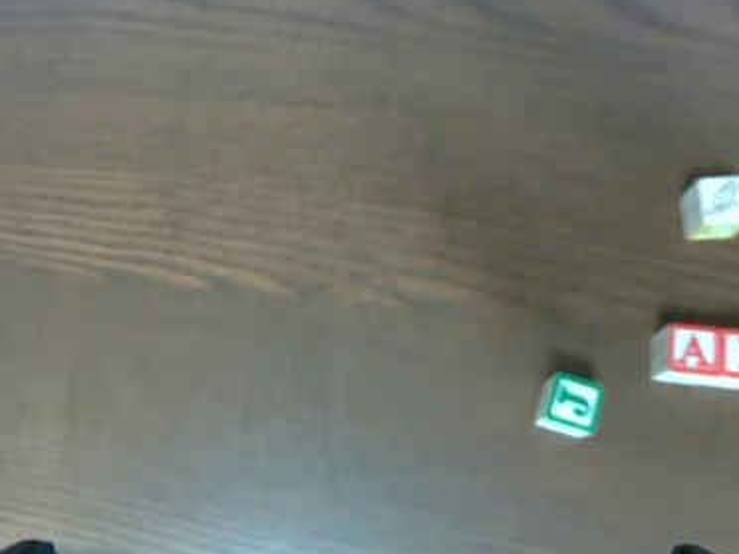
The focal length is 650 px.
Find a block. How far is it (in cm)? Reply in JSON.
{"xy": [718, 199], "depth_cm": 39.7}
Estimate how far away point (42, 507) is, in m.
0.42
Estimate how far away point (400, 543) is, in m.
0.40
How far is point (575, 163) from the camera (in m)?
0.44
